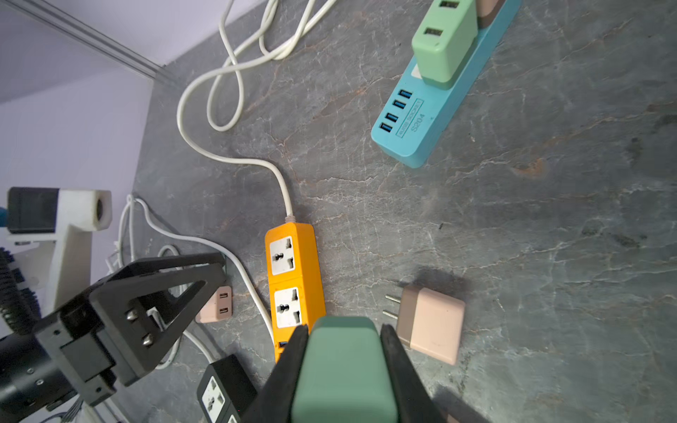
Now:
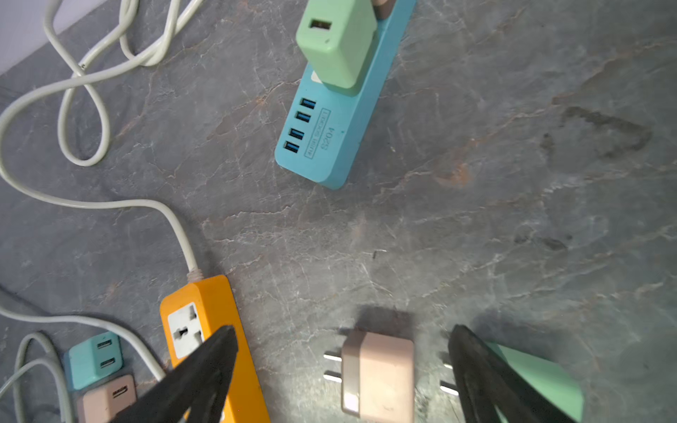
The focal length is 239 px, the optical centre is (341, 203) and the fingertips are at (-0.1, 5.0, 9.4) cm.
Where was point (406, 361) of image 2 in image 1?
[458, 311]
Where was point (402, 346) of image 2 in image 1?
[456, 301]
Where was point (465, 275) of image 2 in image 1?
[525, 255]
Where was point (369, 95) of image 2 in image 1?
[459, 91]
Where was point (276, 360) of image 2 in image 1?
[342, 297]
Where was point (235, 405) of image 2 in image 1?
[310, 317]
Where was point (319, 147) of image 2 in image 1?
[410, 129]
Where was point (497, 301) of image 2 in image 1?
[554, 284]
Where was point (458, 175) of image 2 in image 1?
[534, 167]
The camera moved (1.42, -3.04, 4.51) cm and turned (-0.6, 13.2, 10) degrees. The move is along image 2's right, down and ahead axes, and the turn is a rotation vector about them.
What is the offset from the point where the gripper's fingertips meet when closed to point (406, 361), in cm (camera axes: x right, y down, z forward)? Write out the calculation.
Match in image 1: (458, 311)
Lens distortion: small
Without the rotation = (458, 311) rotated by (0.6, -13.2, -10) degrees = (410, 283)
Parallax in y = 283 - 361 = -78 px
Pixels from centre = 283 - 203 = 80 px
Depth = (focal length × move down - pixels from centre × move ahead) / parallax = (239 × (-3.04) - 80 × 4.51) / (-78) = (-726.56 - 360.8) / (-78) = -1087.36 / (-78) = 13.9 cm
Right of the camera ≈ 3.8 cm
Down from the camera ≈ 8.6 cm
From the fingertips = (right, down, depth) - fingertips = (3.8, 8.6, 13.9) - (-0.1, 5.0, 9.4) = (3.9, 3.6, 4.5) cm
Between the fingers? no
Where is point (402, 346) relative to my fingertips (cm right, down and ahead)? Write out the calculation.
Match in image 1: (456, 301)
Lens distortion: small
Without the rotation = (456, 301) rotated by (0.6, -13.2, -10) degrees = (407, 275)
Parallax in y = 275 - 346 = -71 px
Pixels from centre = 275 - 203 = 72 px
Depth = (focal length × move down - pixels from centre × move ahead) / parallax = (239 × (-3.04) - 72 × 4.51) / (-71) = (-726.56 - 324.72) / (-71) = -1051.28 / (-71) = 14.8 cm
Right of the camera ≈ 3.8 cm
Down from the camera ≈ 8.3 cm
From the fingertips = (right, down, depth) - fingertips = (3.8, 8.3, 14.8) - (-0.1, 5.0, 9.4) = (3.9, 3.3, 5.4) cm
Between the fingers? no
